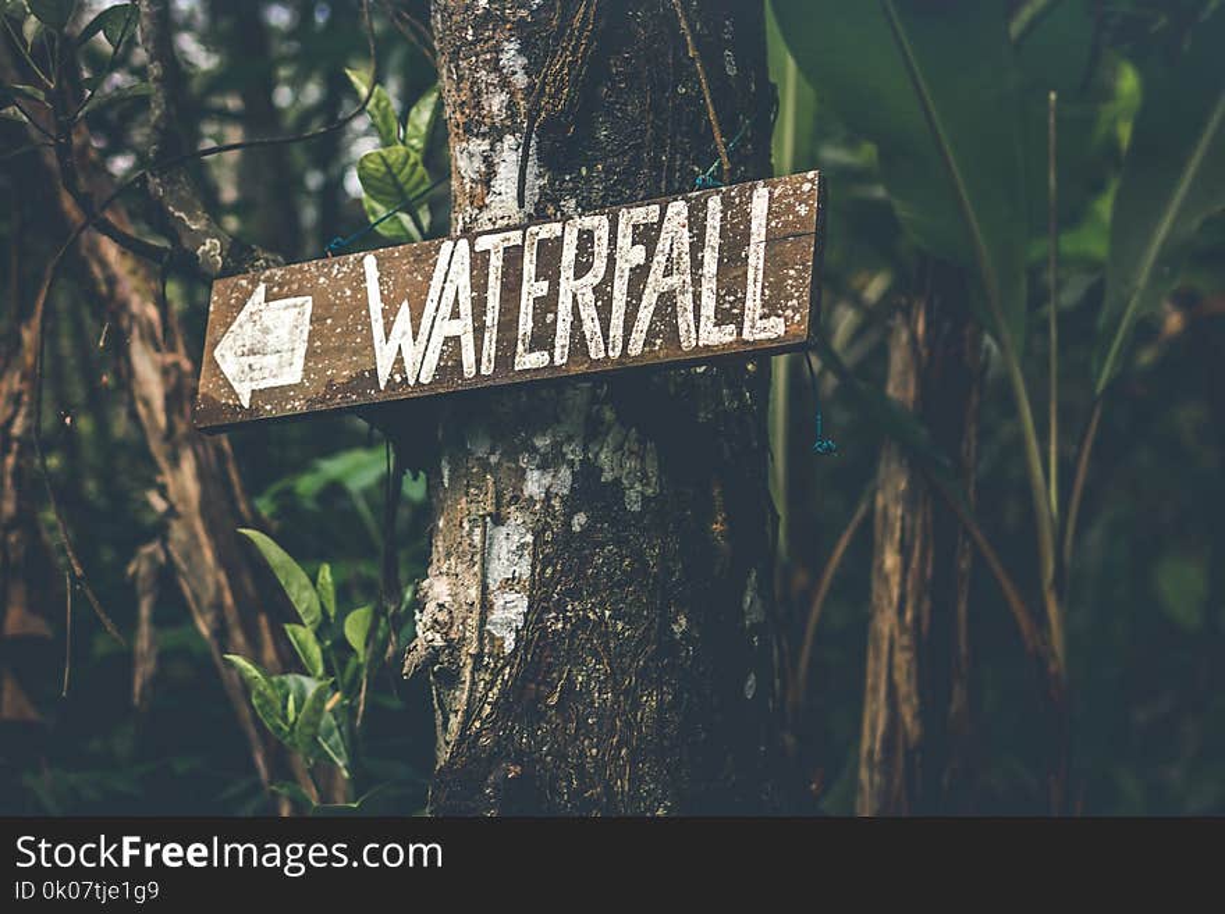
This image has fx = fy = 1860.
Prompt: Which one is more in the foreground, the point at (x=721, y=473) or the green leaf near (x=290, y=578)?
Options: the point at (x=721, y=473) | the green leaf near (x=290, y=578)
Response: the point at (x=721, y=473)

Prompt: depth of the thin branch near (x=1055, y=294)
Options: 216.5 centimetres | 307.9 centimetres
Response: 216.5 centimetres

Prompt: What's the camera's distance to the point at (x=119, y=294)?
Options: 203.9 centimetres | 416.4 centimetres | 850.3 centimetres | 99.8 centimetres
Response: 203.9 centimetres

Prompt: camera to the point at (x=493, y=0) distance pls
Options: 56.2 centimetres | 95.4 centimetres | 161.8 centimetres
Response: 161.8 centimetres

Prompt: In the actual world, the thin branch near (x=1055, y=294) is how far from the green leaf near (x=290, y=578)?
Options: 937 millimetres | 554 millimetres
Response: 937 millimetres

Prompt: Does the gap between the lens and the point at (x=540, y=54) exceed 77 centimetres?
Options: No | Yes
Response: Yes

